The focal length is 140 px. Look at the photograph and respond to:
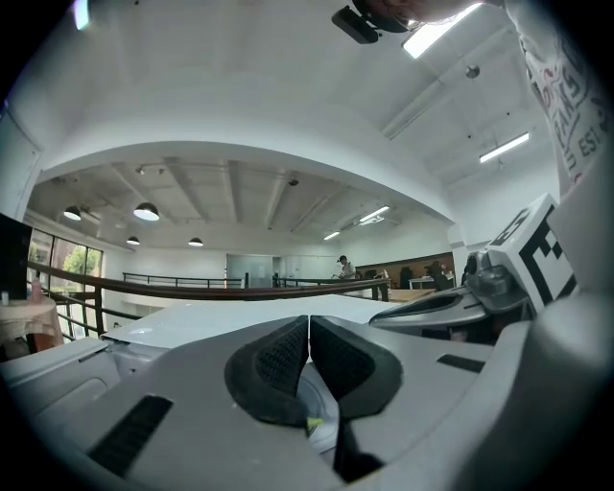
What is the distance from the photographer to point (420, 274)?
12.424 ft

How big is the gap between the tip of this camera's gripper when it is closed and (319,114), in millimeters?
2415

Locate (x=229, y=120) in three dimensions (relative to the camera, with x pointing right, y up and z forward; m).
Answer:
(-0.779, 1.242, 1.086)

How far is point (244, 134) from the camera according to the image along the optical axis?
110.6 cm

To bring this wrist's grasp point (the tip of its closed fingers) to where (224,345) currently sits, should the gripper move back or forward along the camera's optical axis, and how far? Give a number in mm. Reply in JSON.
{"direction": "back", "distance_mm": 53}

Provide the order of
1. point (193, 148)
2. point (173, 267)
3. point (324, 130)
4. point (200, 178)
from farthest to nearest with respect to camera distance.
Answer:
point (173, 267)
point (200, 178)
point (324, 130)
point (193, 148)

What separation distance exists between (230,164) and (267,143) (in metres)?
2.46

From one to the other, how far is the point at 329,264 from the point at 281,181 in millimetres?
3545

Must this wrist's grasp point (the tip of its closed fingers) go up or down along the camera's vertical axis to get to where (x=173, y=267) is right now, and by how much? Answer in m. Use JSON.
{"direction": "down", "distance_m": 0.806}

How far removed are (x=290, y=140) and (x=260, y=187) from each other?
3.10 metres

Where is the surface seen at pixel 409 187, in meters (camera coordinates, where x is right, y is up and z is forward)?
(1.707, 0.954, 2.063)

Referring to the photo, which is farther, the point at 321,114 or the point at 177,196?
the point at 177,196

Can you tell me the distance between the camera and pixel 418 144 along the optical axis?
2200mm

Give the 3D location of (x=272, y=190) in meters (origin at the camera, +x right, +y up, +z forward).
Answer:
(-1.060, 1.648, 4.229)

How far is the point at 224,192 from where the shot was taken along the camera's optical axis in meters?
4.05

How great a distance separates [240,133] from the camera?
43.06 inches

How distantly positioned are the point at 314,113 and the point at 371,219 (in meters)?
3.90

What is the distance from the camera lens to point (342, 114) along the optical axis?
1.82 m

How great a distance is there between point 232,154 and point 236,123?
1.195ft

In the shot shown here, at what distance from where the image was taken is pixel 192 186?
3.48 metres

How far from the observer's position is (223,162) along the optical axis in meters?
2.87

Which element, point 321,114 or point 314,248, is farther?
point 314,248

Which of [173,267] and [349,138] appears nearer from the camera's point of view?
[349,138]

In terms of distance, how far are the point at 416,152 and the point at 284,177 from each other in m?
3.21

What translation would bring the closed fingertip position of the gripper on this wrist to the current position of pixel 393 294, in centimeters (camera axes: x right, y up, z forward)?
(110.0, -60.2, 154.4)

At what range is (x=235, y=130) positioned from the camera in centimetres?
108.2

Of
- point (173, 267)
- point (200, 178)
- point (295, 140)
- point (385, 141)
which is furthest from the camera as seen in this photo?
point (173, 267)
